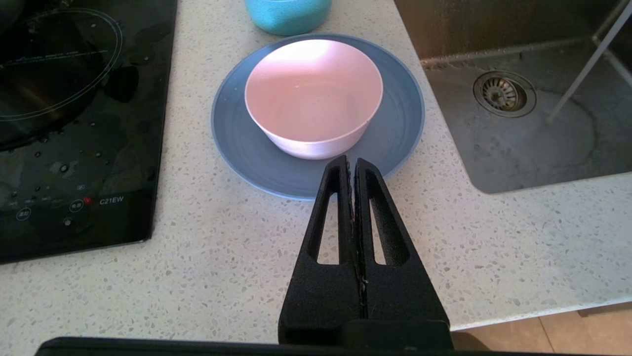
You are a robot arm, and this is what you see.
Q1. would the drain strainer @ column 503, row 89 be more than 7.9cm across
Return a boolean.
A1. True

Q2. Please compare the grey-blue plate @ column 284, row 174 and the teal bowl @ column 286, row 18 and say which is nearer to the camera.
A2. Looks like the grey-blue plate.

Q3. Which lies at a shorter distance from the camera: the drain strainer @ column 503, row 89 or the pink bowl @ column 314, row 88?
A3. The pink bowl, it seems.

